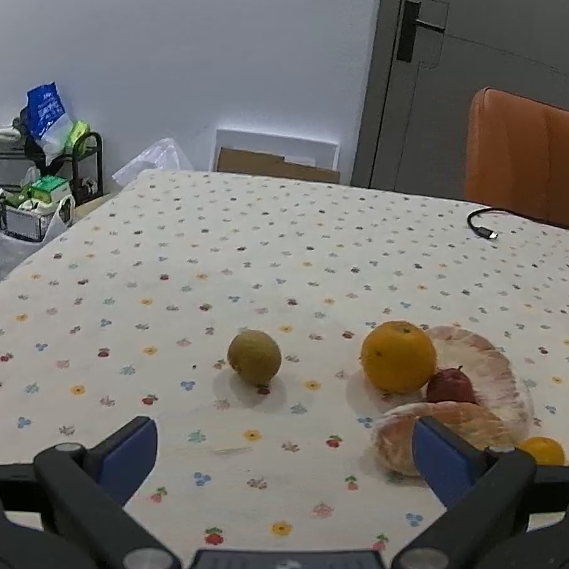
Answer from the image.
Q: Which direction word would guide someone correctly about where the brown-green fruit @ (255,356) is relative to the red fruit @ (448,384), left or right?
A: left
Q: When the brown-green fruit @ (255,356) and the red fruit @ (448,384) are slid together sideways, which edge of the red fruit @ (448,384) makes contact, left or right?
A: left
